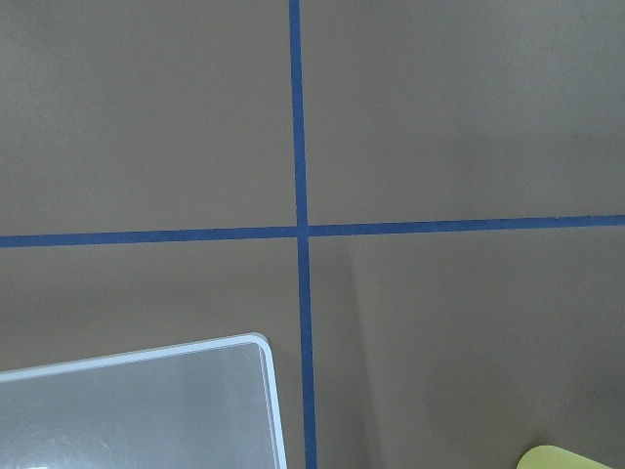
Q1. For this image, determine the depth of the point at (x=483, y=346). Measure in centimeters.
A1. 41.1 cm

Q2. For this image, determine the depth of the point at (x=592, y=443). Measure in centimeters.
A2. 40.6 cm

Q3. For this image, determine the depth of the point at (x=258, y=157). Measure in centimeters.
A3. 42.1 cm

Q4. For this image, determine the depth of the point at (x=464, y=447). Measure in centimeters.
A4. 40.1 cm

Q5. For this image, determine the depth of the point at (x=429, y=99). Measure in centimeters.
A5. 43.4 cm

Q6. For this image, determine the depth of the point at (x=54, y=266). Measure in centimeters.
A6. 40.2 cm

